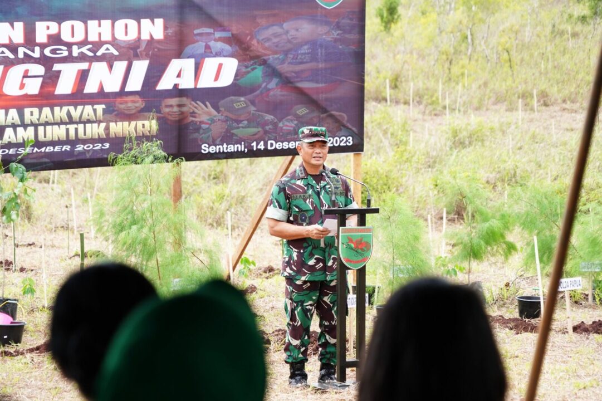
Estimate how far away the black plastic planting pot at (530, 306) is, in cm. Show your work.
Edges: (517, 307), (541, 307)
Actual size across the line of sight: about 21.9 cm
Size in pixels = 541 - 517 = 24 px
Focal length: about 1540 px
Distance = focal length * actual size / size in pixels = 1540 * 21.9 / 24 = 1405.2 cm
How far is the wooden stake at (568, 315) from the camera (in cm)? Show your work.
Edges: (567, 290), (570, 334)
Actual size across the line of sight: about 36.7 cm
Size in pixels = sqrt((570 - 567)^2 + (334 - 290)^2) = 44 px
Distance = focal length * actual size / size in pixels = 1540 * 36.7 / 44 = 1284.5 cm
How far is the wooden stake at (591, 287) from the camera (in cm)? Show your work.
Edges: (590, 272), (590, 303)
Actual size across the line of sight: about 30.6 cm
Size in pixels = 303 - 272 = 31 px
Distance = focal length * actual size / size in pixels = 1540 * 30.6 / 31 = 1520.1 cm
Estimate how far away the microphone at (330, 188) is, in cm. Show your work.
Edges: (324, 169), (334, 207)
Actual size across the line of sight: about 26.7 cm
Size in pixels = sqrt((334 - 324)^2 + (207 - 169)^2) = 39 px
Distance = focal length * actual size / size in pixels = 1540 * 26.7 / 39 = 1054.3 cm
